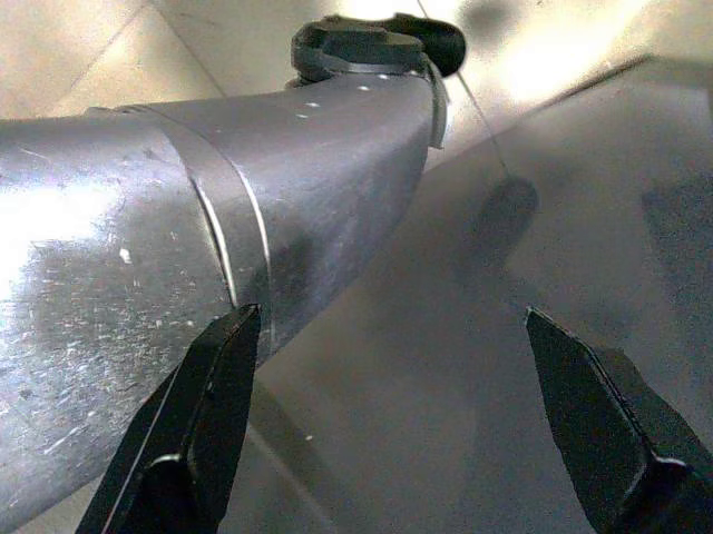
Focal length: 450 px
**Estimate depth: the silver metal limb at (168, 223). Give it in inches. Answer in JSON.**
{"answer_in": 4.1}

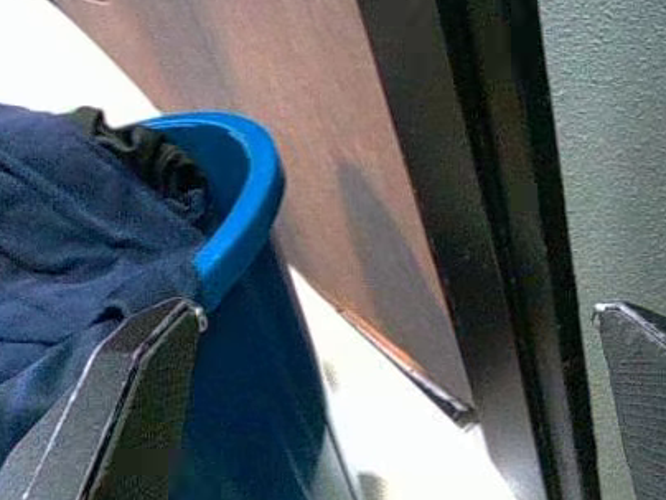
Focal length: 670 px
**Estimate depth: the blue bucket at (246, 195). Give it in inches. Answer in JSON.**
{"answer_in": 12.7}

